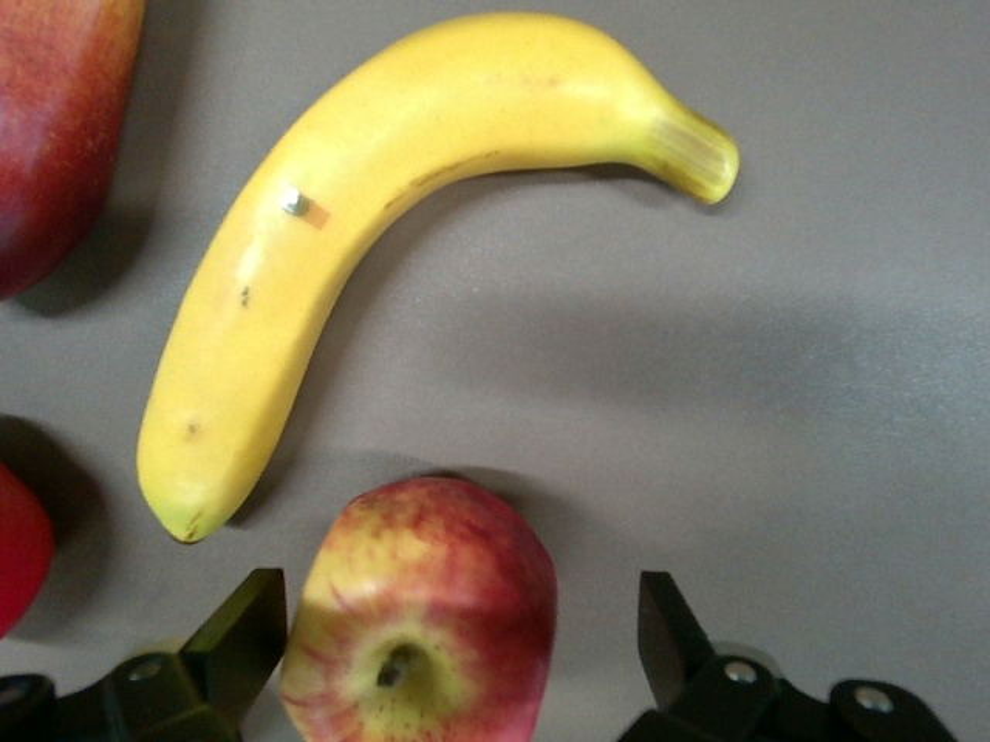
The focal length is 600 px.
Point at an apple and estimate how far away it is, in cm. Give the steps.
Location: (423, 617)
Edges: (297, 609), (556, 609)
Size in the image = 556 - 297 = 259 px
True size ≈ 6.1 cm
Distance from the camera = focal length × true size / size in the image = 600 × 6.1 / 259 = 14.1 cm
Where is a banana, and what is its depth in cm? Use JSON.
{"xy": [336, 183], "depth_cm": 14.6}
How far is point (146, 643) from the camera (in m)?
0.205
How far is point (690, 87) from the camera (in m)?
0.172
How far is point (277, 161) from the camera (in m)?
0.146
